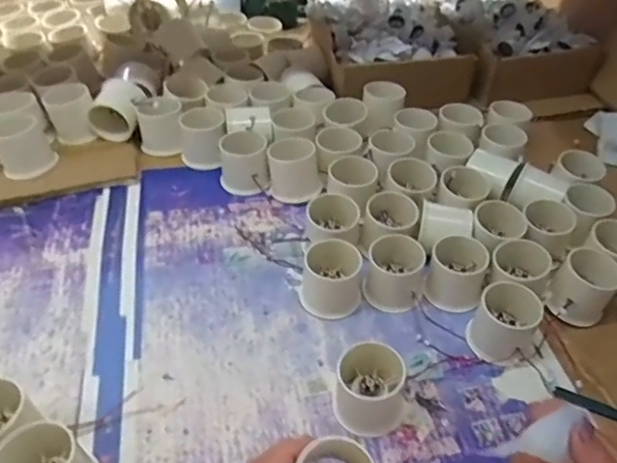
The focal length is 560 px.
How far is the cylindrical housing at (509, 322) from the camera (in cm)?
47.9
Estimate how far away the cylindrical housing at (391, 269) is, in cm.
51.6
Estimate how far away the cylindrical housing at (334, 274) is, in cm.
50.7
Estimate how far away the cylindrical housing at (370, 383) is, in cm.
43.8
